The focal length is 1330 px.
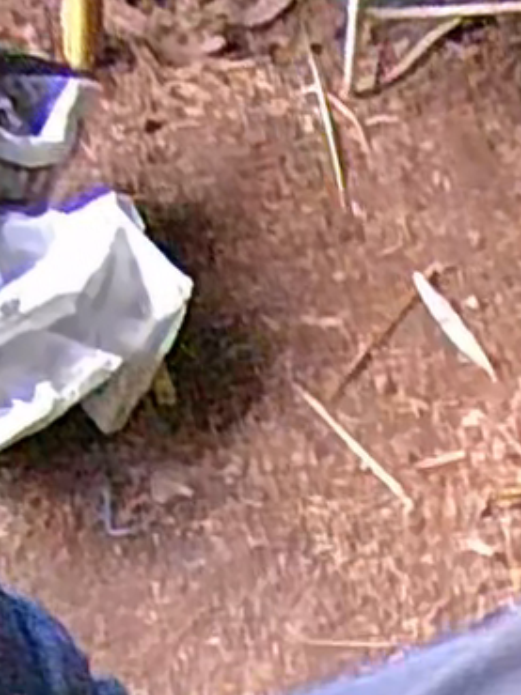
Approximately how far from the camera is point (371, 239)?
1.089 metres

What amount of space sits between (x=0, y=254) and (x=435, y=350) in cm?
33.3

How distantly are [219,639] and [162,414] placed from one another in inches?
7.46

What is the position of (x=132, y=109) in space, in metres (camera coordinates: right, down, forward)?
(-0.110, -0.201, 1.185)

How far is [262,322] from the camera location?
1.051 m

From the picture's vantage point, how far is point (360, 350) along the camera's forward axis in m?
1.033

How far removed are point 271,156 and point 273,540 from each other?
0.347m

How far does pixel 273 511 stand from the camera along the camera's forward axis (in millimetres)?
960

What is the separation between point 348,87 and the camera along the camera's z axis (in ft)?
3.876

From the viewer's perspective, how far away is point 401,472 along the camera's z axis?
0.982 meters

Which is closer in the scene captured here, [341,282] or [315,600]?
[315,600]

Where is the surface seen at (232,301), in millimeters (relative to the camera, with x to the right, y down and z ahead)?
(-22, -35, 1061)

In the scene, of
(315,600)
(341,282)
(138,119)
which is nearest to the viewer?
(315,600)

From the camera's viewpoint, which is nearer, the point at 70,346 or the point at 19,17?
the point at 70,346

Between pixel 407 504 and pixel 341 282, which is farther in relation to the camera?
pixel 341 282

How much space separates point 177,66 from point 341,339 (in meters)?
0.318

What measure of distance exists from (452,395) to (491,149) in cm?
21.7

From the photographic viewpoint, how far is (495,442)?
38.57 inches

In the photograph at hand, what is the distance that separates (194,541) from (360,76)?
0.458 metres

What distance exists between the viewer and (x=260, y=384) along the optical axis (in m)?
1.025

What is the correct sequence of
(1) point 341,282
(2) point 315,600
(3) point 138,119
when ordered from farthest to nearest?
(3) point 138,119 → (1) point 341,282 → (2) point 315,600

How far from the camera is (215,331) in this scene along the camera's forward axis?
105.0 cm

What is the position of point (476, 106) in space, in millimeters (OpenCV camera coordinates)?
(178, -196, 1131)
